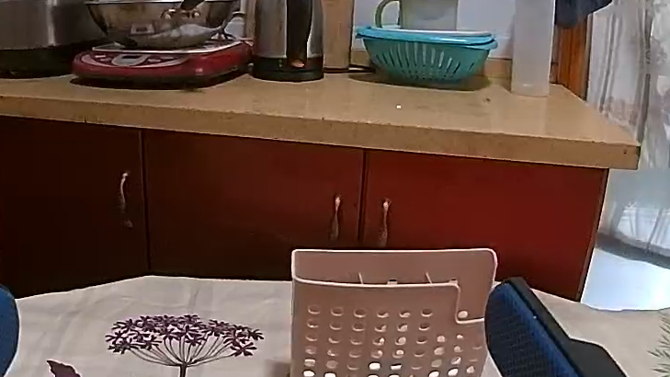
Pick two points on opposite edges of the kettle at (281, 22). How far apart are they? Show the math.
Real size ≈ 13.5 cm
Opposite edges: (255, 22), (323, 22)
Apparent size = 323 − 255 = 68 px
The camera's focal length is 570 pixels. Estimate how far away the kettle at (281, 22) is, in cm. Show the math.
Depth = focal length × real size / apparent size = 570 × 13.5 / 68 = 113.2 cm
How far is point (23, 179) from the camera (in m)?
1.01
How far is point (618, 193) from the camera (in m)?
1.39
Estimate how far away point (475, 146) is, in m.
0.74
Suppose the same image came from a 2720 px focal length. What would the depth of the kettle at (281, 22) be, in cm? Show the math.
Depth = focal length × real size / apparent size = 2720 × 13.5 / 68 = 540.0 cm
